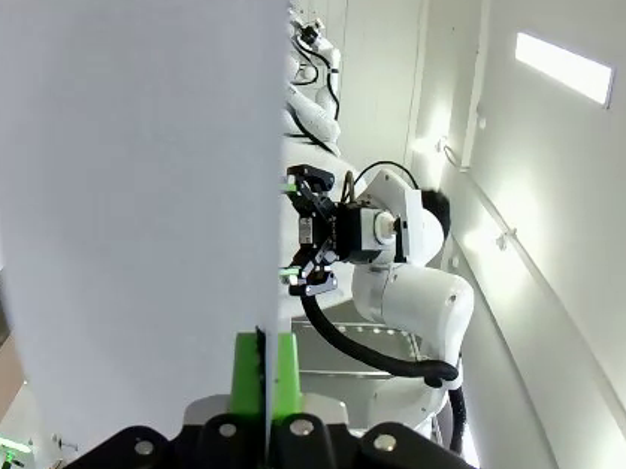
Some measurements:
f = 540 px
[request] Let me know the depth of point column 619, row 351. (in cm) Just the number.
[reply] 212.1
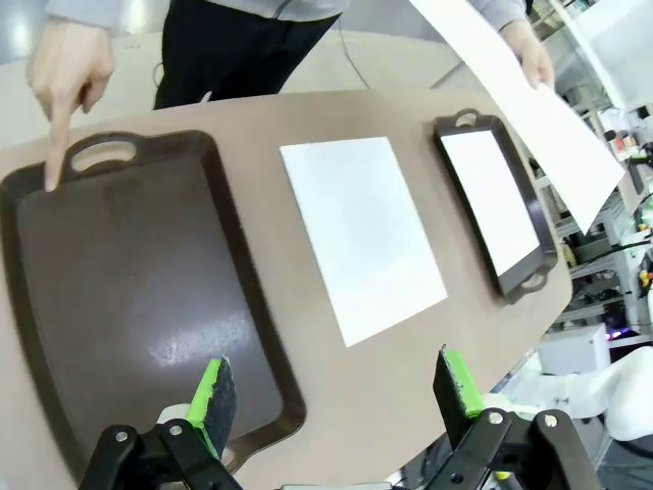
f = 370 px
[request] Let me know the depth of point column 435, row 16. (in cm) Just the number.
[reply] 34.0
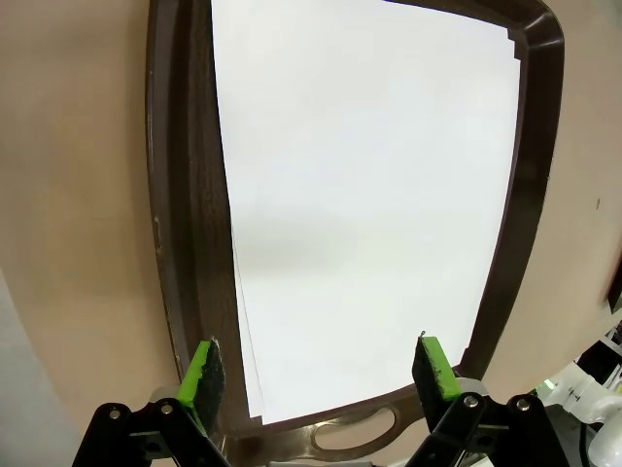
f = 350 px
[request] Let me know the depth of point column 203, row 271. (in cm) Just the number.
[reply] 19.8
